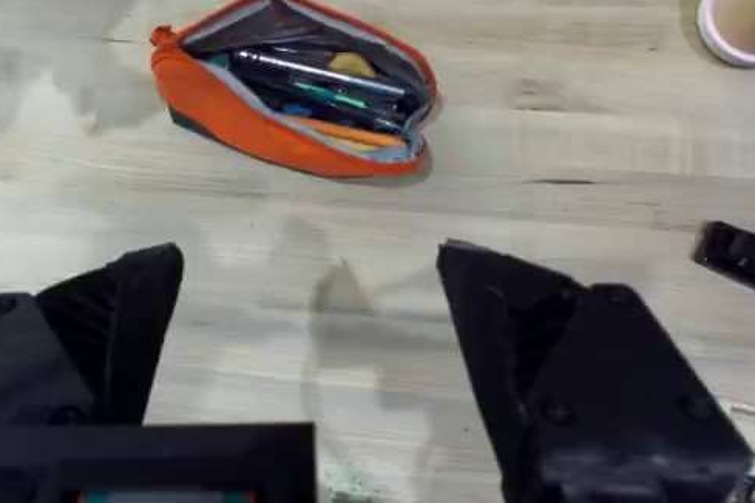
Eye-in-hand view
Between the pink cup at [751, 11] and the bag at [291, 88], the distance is 33.6 cm.
